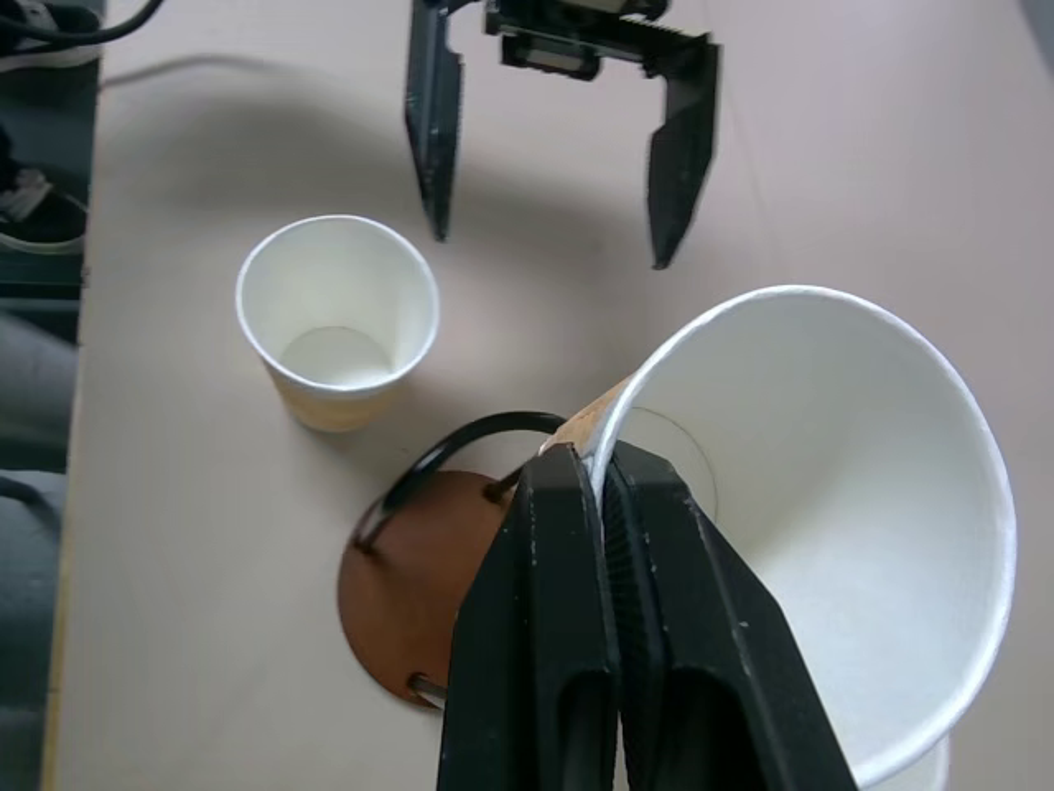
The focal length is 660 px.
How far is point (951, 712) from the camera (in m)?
0.090
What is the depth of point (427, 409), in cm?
33.0
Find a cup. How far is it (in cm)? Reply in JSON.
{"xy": [820, 432], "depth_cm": 12.0}
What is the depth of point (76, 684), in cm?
25.5
